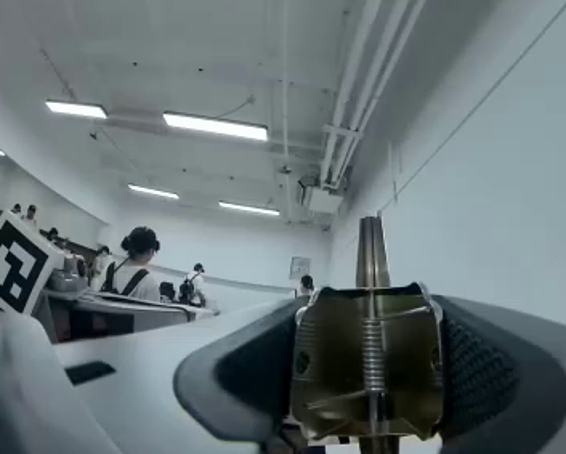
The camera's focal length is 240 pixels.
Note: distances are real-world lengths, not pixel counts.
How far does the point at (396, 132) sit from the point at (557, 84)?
Approximately 64.7 in.
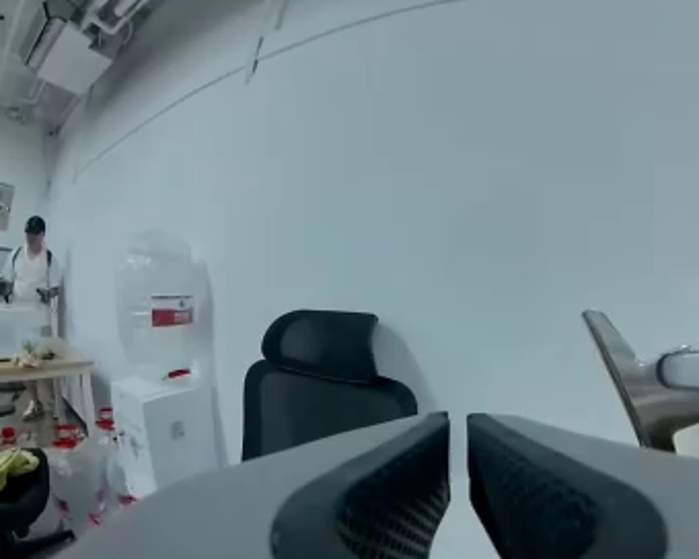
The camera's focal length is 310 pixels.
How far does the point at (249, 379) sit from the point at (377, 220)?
Approximately 23.7 in.
